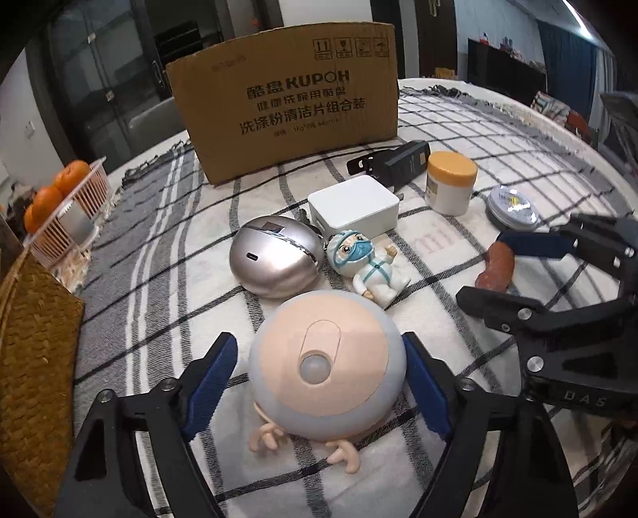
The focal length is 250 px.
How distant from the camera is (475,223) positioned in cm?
16.1

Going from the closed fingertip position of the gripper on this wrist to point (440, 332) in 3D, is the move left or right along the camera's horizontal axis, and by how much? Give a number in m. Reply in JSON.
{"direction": "right", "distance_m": 0.067}

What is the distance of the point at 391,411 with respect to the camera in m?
0.10

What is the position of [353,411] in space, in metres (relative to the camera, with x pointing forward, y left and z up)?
(0.079, -0.014, -0.052)

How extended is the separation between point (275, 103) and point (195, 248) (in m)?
0.15

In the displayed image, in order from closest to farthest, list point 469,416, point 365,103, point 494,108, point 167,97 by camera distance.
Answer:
point 469,416 < point 365,103 < point 494,108 < point 167,97

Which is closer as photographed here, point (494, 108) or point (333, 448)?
point (333, 448)

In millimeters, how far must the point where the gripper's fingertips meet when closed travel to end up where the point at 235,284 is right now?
66

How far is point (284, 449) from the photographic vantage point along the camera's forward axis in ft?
0.30

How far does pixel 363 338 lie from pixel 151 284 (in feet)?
0.57

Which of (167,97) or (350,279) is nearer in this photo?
(350,279)

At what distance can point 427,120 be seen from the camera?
305 mm

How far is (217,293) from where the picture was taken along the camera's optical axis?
0.15 m

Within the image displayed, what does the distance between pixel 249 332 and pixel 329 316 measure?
0.06 m

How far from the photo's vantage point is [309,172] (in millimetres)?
232

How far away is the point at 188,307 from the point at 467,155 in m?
0.32

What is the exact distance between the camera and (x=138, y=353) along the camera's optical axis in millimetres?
133

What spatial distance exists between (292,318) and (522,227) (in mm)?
177

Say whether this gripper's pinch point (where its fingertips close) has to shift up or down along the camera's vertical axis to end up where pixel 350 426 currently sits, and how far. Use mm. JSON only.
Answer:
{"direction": "down", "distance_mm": 25}

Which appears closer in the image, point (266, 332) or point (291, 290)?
point (266, 332)

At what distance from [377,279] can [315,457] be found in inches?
3.74

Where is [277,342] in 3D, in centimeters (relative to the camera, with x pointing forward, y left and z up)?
(9.5, 1.6, -2.9)

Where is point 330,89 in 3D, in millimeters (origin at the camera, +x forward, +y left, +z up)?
(195, -14, 180)

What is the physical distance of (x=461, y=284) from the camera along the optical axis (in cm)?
13.2

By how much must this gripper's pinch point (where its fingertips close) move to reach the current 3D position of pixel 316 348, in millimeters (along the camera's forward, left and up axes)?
(-41, 0, 5)

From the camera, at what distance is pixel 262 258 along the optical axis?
132 mm

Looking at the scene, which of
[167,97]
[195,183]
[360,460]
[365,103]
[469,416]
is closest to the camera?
[469,416]
